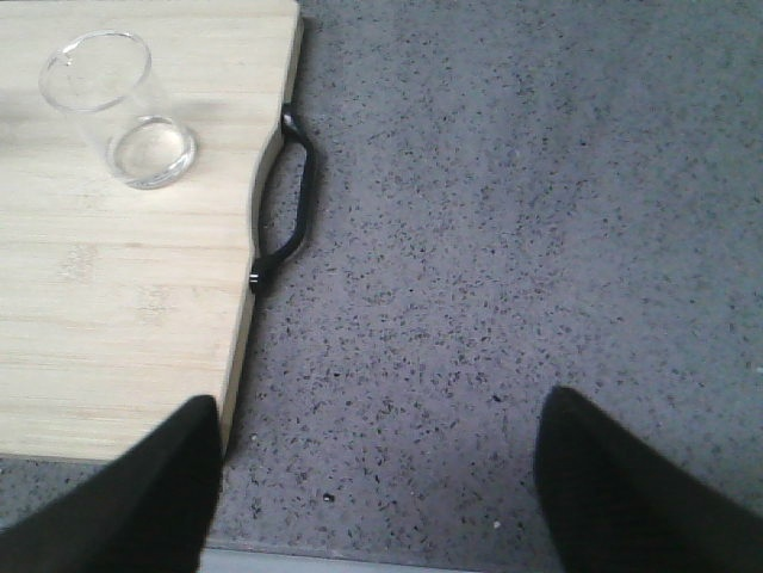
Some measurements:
Question: From fingertips to the black handle near (266, 263), what's the distance, in centimetres? Reply in plain English.
Answer: About 17.8 centimeters.

